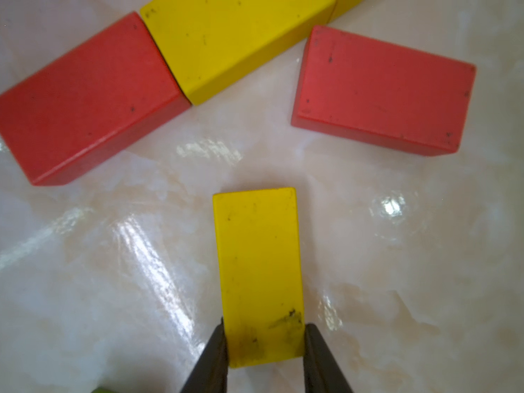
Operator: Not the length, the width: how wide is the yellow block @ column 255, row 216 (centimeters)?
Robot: 2.9 cm
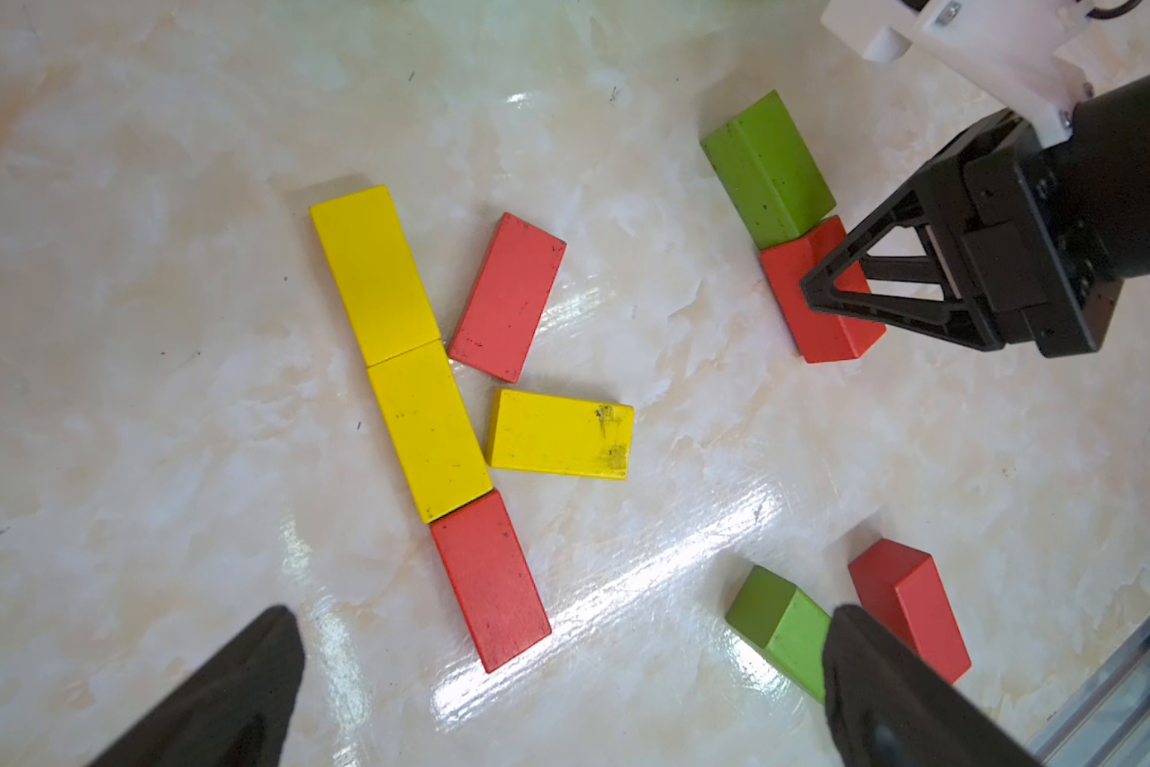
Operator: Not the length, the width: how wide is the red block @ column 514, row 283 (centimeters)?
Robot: 2.9 cm
